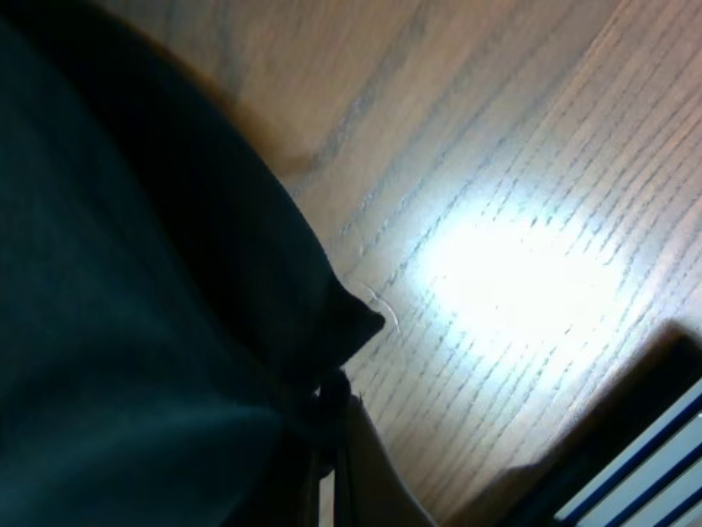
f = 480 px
Question: Work out how far the point at column 525, row 429 is from the camera's viewpoint.
Answer: Its depth is about 22.9 centimeters.

Question: Compute the depth of the point at column 332, row 106 in camera coordinates.
Answer: It's about 16.5 centimeters away.

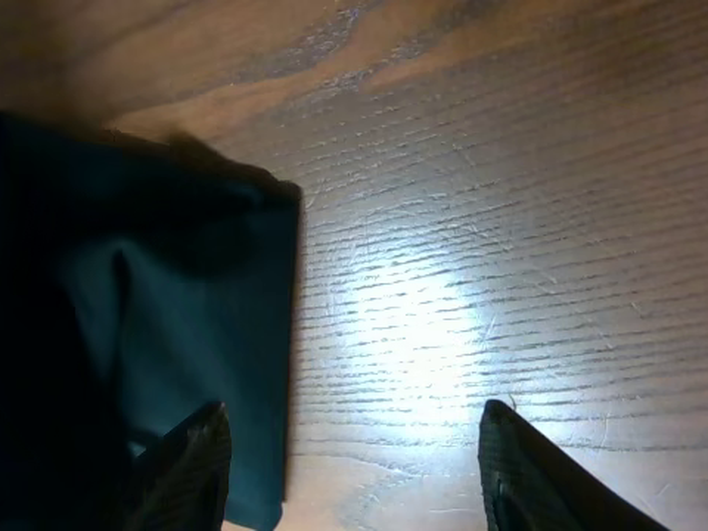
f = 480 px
Question: Work out how far the point at column 375, row 179 is from the camera's viewpoint.
Answer: Its depth is about 18.2 centimeters.

Question: Compute the depth of the point at column 682, row 360 in camera coordinates.
Answer: It's about 17.6 centimeters away.

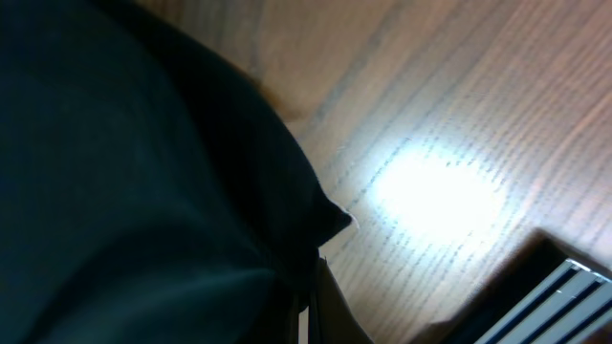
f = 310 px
Question: Work out how far the point at column 558, row 182 is from the camera's viewpoint.
Answer: Its depth is about 18.7 centimeters.

Question: Compute the depth of the point at column 570, row 160 in camera coordinates.
Answer: It's about 18.2 centimeters away.

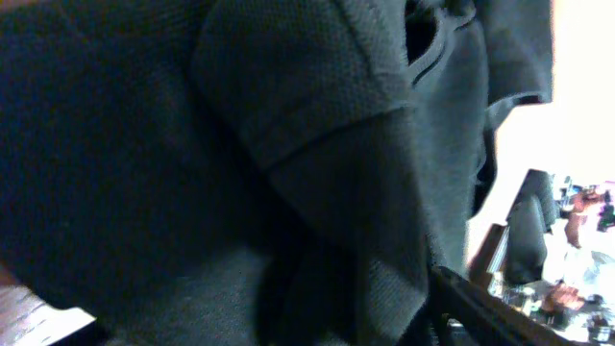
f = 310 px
Question: Work out how far the point at column 201, row 17 is from the camera's viewpoint.
Answer: Its depth is about 7.9 centimeters.

Question: Compute the depth of the point at column 303, row 34 in camera coordinates.
Answer: It's about 7.6 centimeters away.

